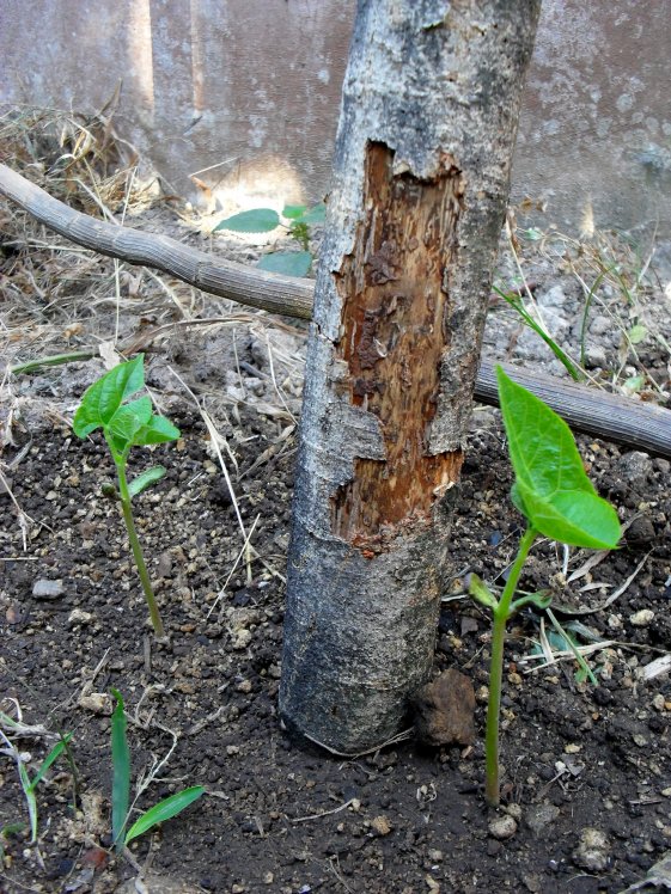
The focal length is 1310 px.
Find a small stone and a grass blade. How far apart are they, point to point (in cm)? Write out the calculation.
Small stone: pixel (445, 710), depth ≈ 55.1 cm
Grass blade: pixel (120, 771), depth ≈ 51.5 cm
Offset in the image plane ≈ 13.2 cm
Depth offset = 55.1 - 51.5 = 3.6 cm
Total distance = √(offset in the image plane² + depth offset²) = √(13.2² + 3.6²) = 13.7 cm
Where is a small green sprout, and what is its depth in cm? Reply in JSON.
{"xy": [546, 514], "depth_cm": 45.0}
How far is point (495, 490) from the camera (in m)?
0.71
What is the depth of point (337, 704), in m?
0.55
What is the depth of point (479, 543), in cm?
67.2
